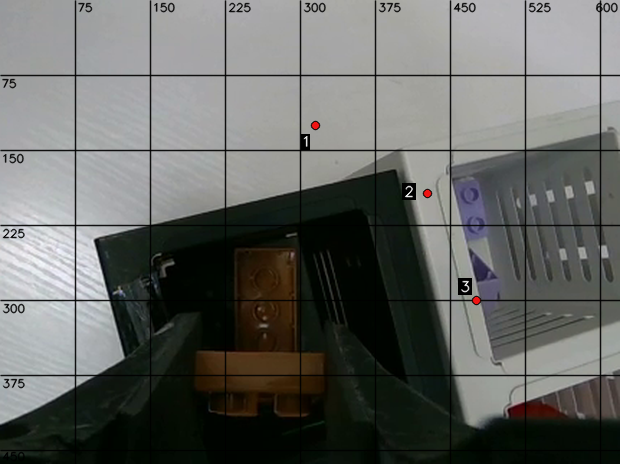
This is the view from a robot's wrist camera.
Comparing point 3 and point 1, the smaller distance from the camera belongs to point 3.
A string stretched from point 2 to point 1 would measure 14.1 cm.
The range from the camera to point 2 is 20.8 cm.
